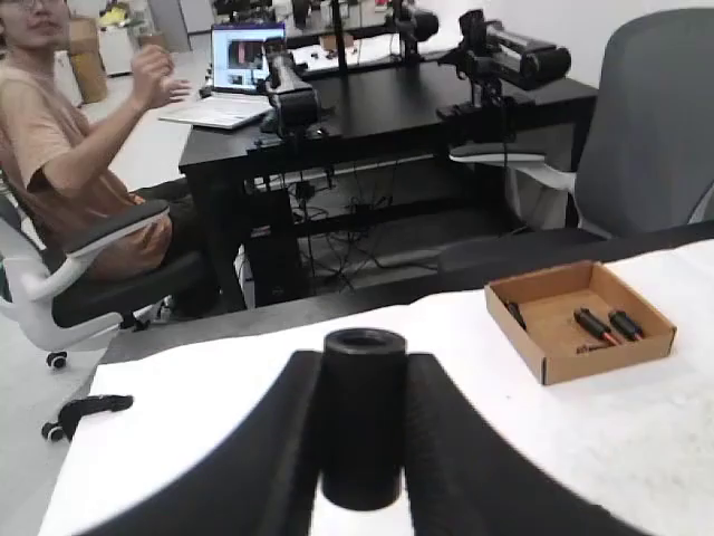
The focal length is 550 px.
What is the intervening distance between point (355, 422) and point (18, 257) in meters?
1.486

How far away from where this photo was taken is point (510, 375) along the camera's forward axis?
0.617 m

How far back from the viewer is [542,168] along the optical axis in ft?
4.913

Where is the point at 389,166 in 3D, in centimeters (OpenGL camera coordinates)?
(17.4, 42.4, -302.2)

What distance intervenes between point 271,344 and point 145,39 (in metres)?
6.907

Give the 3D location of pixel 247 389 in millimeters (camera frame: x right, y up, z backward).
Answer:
(-131, -170, -649)

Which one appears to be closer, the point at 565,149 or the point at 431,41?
the point at 565,149

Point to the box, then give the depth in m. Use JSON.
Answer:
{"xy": [580, 357], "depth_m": 0.584}

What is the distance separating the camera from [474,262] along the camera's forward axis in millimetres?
1413

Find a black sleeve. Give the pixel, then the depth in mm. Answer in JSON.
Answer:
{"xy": [363, 429], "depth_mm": 106}

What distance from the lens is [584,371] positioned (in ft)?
1.955

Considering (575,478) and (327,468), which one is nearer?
(327,468)

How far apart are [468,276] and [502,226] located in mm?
1631

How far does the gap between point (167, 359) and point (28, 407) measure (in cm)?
132.8

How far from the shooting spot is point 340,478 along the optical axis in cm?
10.8

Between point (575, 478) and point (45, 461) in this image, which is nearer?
point (575, 478)

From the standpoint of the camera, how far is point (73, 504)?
53.4 cm

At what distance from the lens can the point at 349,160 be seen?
148.8 cm

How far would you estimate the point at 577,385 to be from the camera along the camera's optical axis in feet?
1.942
